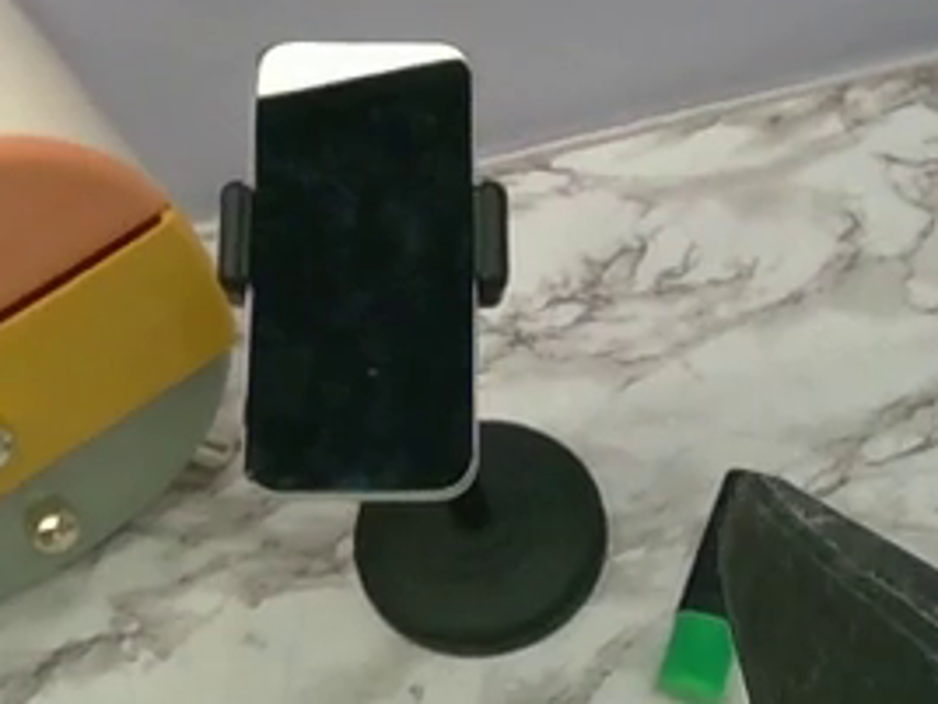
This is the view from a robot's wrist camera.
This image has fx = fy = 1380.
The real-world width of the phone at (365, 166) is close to 2.7 inches.
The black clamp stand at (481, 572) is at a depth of 23.2 inches.
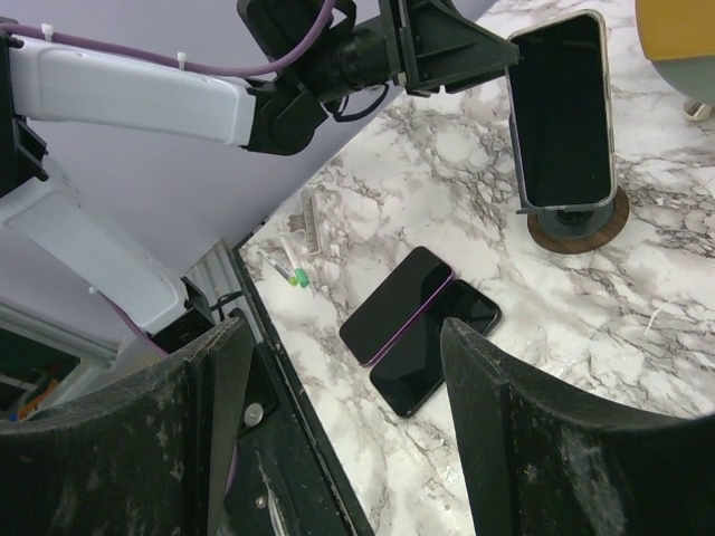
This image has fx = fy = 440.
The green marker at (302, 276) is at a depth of 24.5 inches.
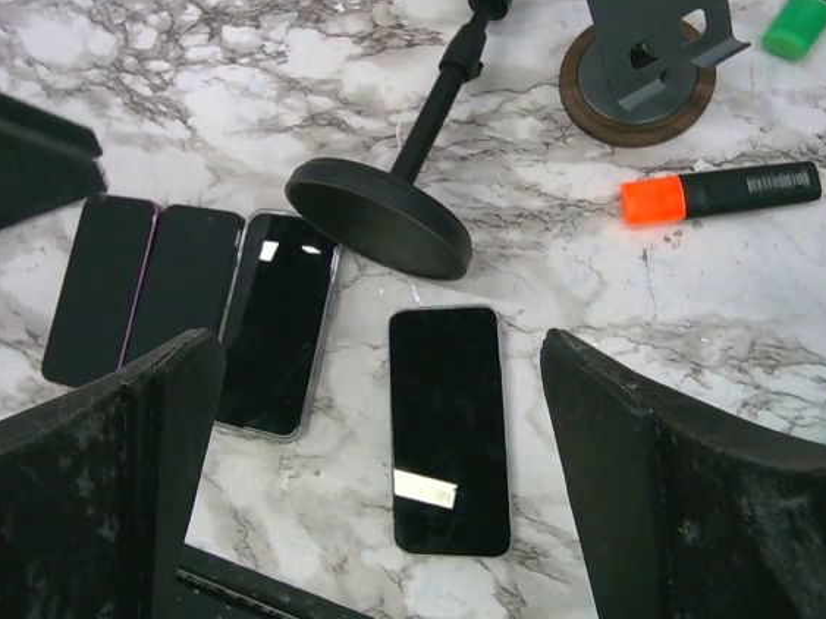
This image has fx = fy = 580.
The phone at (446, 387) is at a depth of 13.8 inches.
